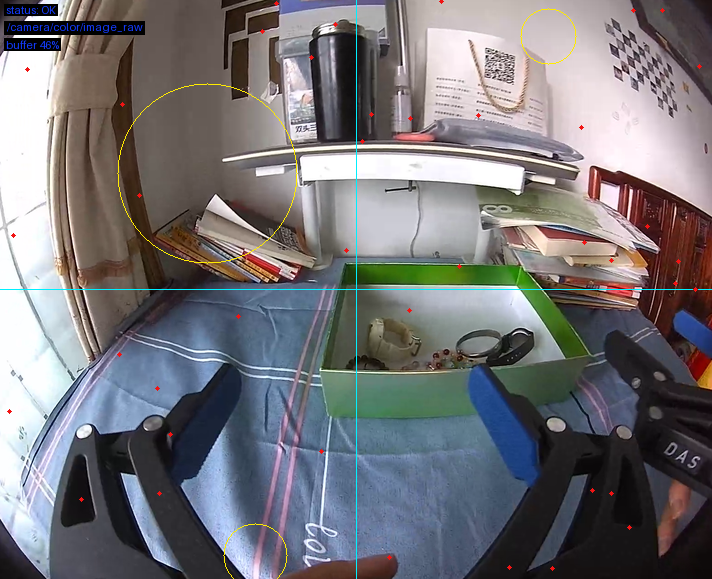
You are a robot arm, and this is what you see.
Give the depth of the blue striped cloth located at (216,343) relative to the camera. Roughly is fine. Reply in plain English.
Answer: Estimated at 35 centimeters.
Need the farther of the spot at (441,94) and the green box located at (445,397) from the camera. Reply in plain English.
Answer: The spot at (441,94) is farther.
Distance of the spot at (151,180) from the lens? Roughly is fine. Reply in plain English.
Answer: It's 41 centimeters away.
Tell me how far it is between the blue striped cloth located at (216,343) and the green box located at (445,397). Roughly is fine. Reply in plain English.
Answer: Close to 30 centimeters.
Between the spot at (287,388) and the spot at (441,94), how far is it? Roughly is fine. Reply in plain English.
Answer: approx 47 centimeters
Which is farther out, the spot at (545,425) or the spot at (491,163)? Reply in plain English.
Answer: I think the spot at (491,163).
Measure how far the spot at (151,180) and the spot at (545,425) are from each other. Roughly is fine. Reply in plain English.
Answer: Around 63 centimeters.
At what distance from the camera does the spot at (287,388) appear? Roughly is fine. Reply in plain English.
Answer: It's 30 centimeters away.
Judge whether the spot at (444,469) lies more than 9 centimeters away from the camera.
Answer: Yes.
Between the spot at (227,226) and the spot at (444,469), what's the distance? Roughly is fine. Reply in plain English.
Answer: approx 45 centimeters
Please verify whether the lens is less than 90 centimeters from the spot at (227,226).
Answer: Yes.
